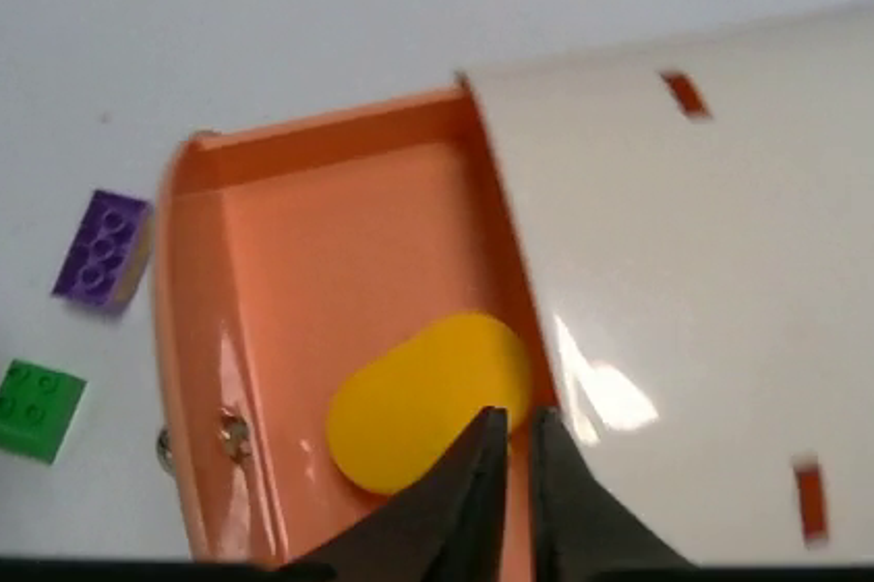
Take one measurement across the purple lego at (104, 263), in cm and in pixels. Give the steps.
Actual span ~ 6.3 cm
Edge pixels: (87, 306), (131, 198)
Apparent span = sqrt((131 - 87)**2 + (306 - 198)**2) = 117 px
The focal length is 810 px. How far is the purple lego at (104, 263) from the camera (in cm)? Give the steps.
Depth = focal length * actual span / apparent span = 810 * 6.3 / 117 = 43.6 cm
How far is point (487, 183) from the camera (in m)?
0.281
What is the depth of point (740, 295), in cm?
19.9
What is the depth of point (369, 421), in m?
0.231
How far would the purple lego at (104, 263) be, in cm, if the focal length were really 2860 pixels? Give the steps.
Depth = focal length * actual span / apparent span = 2860 * 6.3 / 117 = 154.0 cm
